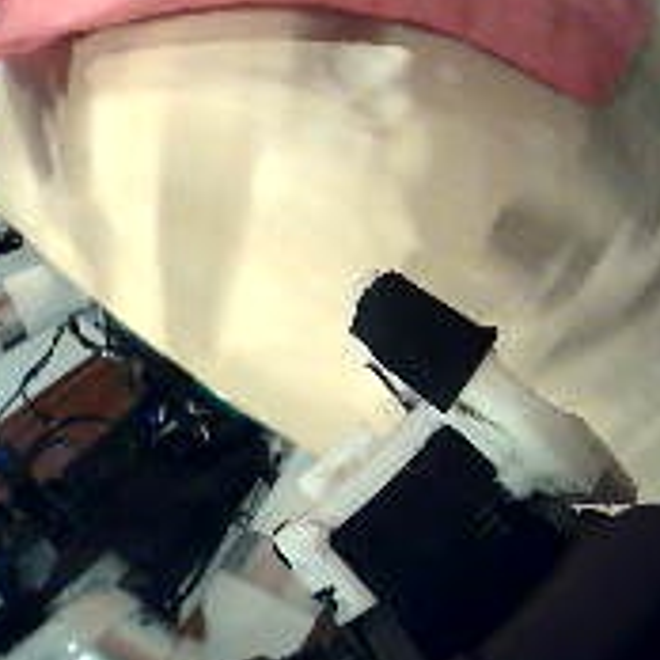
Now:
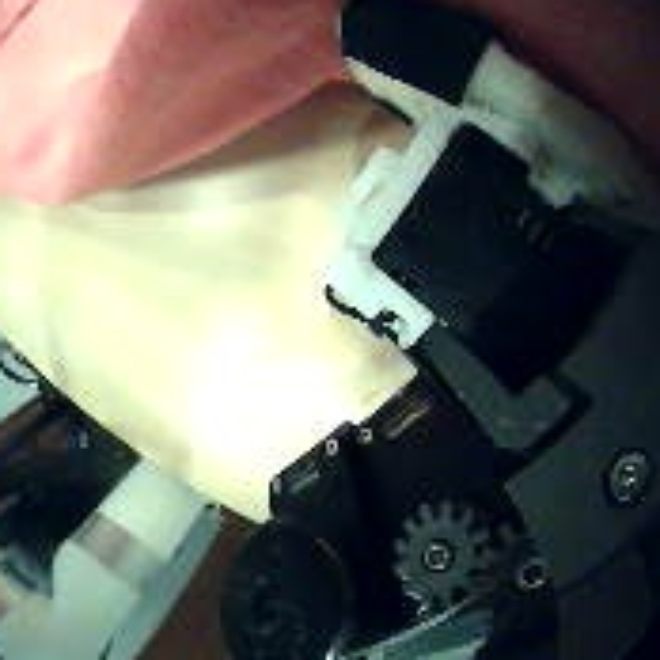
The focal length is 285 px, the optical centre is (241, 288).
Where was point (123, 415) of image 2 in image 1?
[312, 413]
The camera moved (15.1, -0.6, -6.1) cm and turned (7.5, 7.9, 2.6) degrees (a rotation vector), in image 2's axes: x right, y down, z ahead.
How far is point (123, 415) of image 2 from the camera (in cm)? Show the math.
In image 1: (312, 413)
Lens distortion: too large to triangulate
Depth by eye ≈ 26.0 cm
